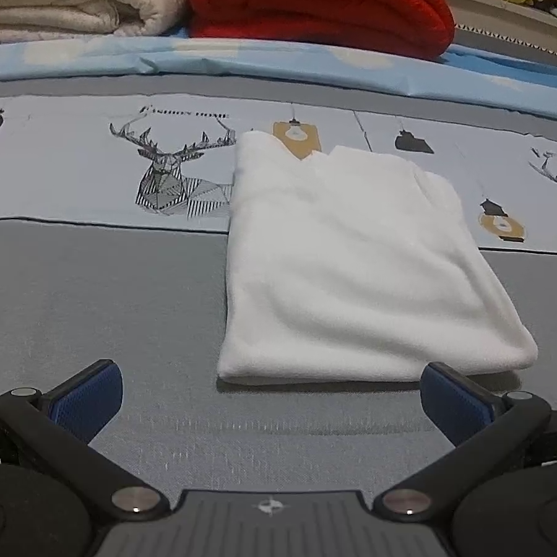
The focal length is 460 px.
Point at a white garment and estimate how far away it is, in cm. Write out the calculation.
Pixel: (348, 262)
Edges: (227, 255), (498, 278)
Span in the image = sqrt((498 - 227)^2 + (278 - 255)^2) = 272 px
Actual span ≈ 21.4 cm
Distance from the camera = focal length * actual span / span in the image = 460 * 21.4 / 272 = 36.2 cm
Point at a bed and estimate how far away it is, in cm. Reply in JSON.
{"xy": [8, 311], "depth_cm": 33.4}
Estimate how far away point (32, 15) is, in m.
0.80
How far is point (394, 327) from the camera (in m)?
0.32
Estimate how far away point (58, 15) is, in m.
0.81
